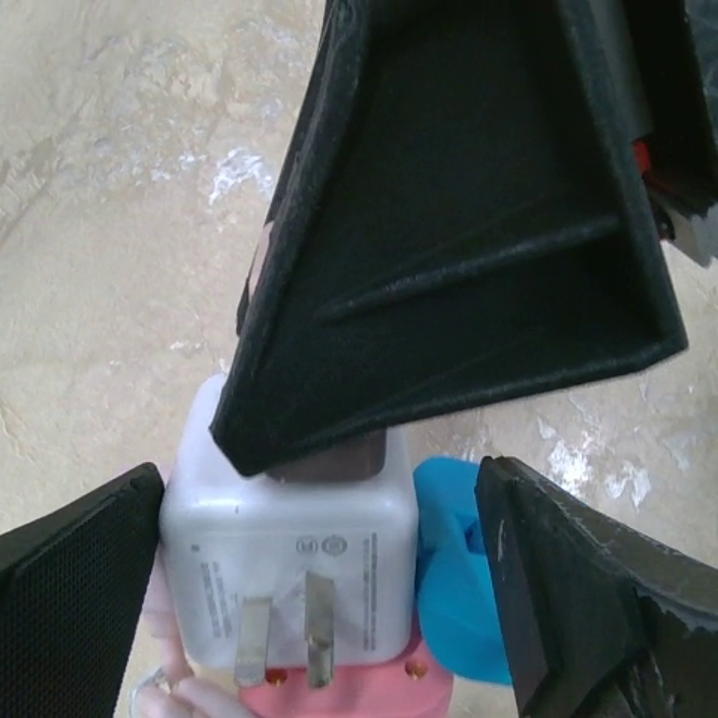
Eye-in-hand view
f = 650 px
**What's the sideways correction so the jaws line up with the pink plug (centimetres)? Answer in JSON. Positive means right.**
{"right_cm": 1.5}

